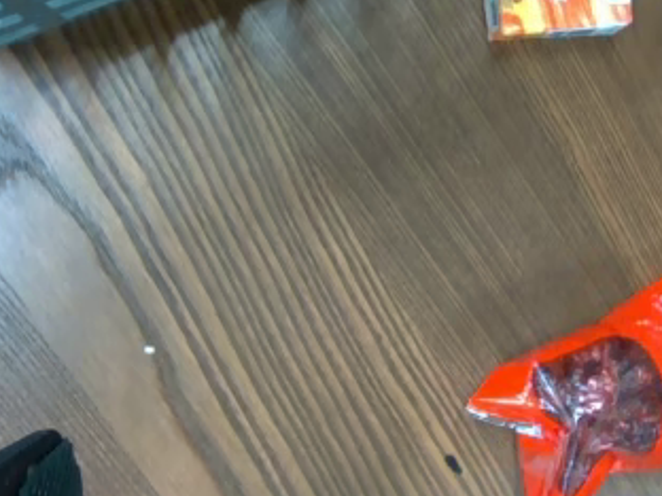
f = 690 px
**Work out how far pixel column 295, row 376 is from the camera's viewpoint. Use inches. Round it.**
14

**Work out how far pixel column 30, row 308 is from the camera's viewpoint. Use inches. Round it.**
14

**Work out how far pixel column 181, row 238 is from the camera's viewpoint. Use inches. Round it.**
14

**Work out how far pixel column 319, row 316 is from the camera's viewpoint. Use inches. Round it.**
14

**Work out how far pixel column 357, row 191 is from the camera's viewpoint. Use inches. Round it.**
14

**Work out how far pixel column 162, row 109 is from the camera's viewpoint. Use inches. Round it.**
14

